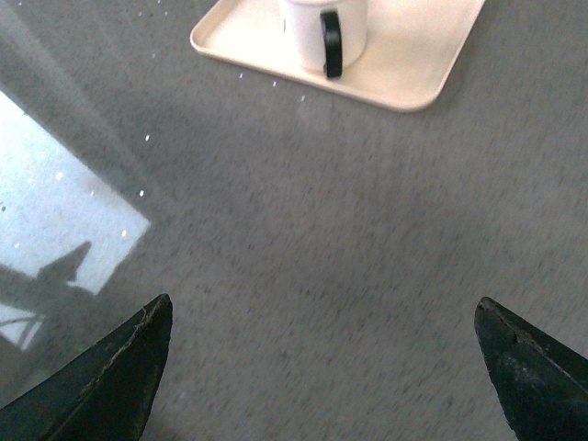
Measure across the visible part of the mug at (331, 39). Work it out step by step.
True size ≈ 8.2 cm
Edge pixels: (287, 39), (366, 39)
Size in pixels = 366 - 287 = 79 px
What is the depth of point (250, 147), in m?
0.366
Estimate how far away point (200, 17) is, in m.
0.481
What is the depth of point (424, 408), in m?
0.244
